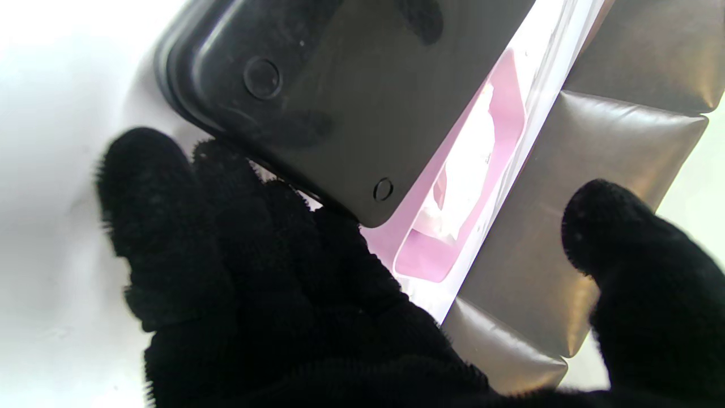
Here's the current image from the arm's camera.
Question: Quick one: depth of the surface at (x=240, y=195)?
A. 7.9 centimeters
B. 4.3 centimeters
Answer: A. 7.9 centimeters

Question: Give the range difference of the surface at (x=511, y=279) relative to the surface at (x=196, y=340).
A. 70.5 centimeters
B. 42.7 centimeters
Answer: B. 42.7 centimeters

Question: How far off is the surface at (x=379, y=245) from whoever took this picture?
A. 20.2 centimeters
B. 9.4 centimeters
Answer: A. 20.2 centimeters

Question: The surface at (x=439, y=290) closer than the surface at (x=222, y=331)?
A. Yes
B. No
Answer: B. No

Question: How far apart are the surface at (x=708, y=154) and the surface at (x=511, y=279) in real space, point to point?
A. 14.0 centimeters
B. 29.8 centimeters
Answer: B. 29.8 centimeters

